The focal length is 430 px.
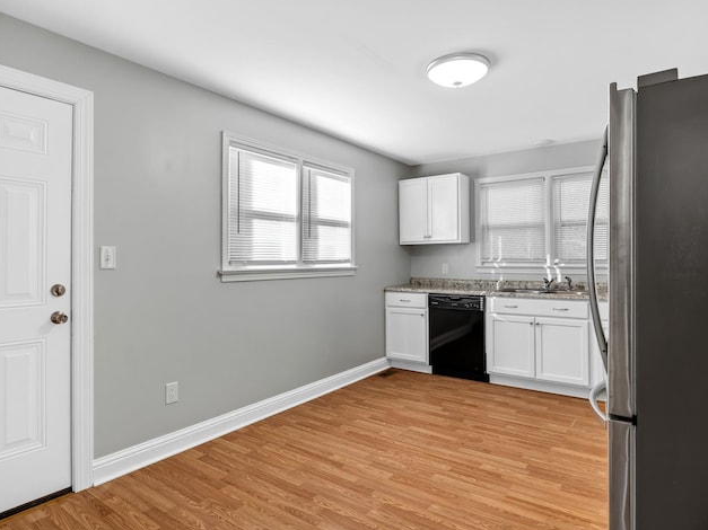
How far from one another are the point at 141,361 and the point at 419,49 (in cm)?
243

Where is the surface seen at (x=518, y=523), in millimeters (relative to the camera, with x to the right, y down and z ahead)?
(749, 1177, 1952)

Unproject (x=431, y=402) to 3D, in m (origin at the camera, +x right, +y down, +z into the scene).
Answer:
(0.67, 1.17, 3.67)

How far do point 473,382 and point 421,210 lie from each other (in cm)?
195

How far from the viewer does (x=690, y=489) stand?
120cm

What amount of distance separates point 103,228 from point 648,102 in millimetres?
2539

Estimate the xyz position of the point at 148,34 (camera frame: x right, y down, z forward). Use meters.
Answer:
(-1.07, -1.20, 2.24)

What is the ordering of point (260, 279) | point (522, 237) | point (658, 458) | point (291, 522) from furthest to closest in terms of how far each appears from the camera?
point (522, 237)
point (260, 279)
point (291, 522)
point (658, 458)

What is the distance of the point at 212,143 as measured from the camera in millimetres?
2973

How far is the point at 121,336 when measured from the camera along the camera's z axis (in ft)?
8.09

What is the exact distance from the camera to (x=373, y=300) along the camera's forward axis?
15.2ft

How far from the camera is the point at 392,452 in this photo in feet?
8.86

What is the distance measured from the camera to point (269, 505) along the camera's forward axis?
212 centimetres

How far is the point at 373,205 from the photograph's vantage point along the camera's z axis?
467 centimetres

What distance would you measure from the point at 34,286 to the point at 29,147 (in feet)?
2.27

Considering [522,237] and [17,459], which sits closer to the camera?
[17,459]

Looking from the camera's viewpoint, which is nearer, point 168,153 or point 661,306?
point 661,306

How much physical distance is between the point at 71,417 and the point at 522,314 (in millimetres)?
3533

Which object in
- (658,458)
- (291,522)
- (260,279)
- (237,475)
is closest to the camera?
(658,458)

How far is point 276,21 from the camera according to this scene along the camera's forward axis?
7.01ft

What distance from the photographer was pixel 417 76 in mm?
2764

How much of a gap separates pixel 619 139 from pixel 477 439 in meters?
2.22
